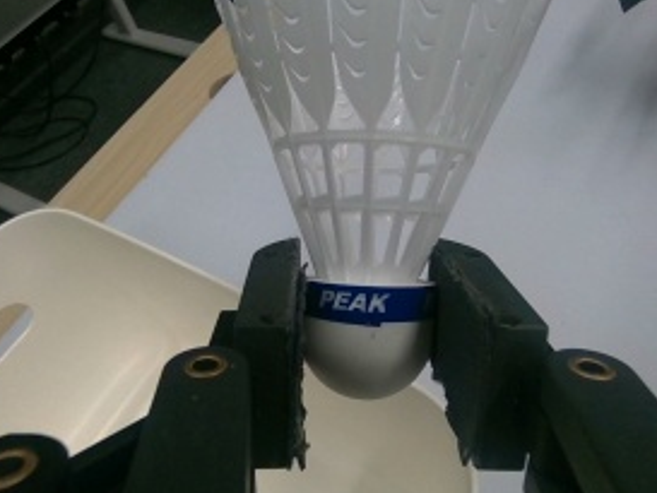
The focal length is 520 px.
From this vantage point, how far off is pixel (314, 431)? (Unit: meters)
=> roughly 0.322 meters
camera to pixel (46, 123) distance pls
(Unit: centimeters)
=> roughly 171.8 centimeters
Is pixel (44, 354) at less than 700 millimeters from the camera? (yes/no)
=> yes
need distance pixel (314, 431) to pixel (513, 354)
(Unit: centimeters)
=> roughly 27.2 centimeters
